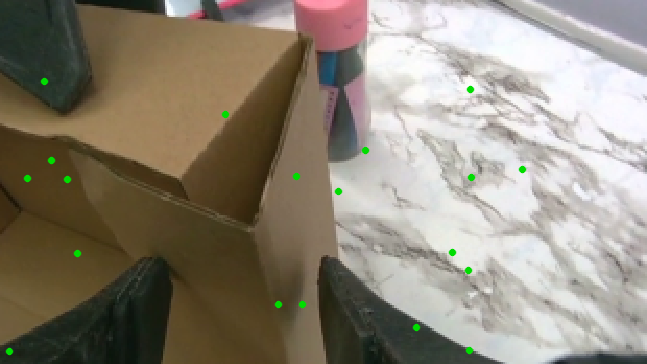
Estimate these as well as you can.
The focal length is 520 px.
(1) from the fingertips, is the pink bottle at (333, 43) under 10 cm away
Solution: no
